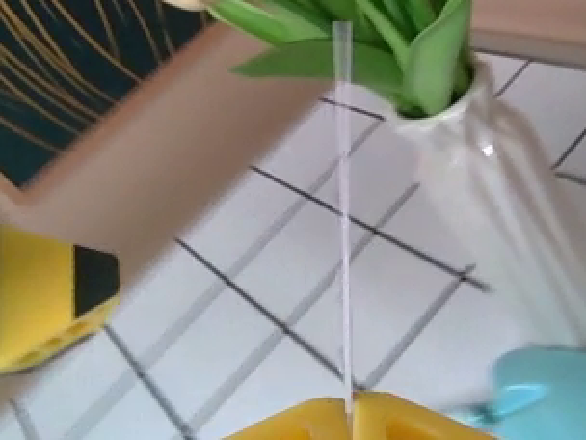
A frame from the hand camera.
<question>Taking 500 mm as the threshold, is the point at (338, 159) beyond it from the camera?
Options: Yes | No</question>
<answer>Yes</answer>
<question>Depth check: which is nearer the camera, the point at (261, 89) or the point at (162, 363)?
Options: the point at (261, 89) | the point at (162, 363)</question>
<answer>the point at (162, 363)</answer>
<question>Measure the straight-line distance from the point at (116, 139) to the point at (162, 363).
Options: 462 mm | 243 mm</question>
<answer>243 mm</answer>
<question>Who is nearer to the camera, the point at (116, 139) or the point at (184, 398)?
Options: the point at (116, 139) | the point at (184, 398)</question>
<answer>the point at (184, 398)</answer>
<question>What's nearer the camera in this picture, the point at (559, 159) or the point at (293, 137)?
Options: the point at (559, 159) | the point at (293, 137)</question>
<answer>the point at (559, 159)</answer>
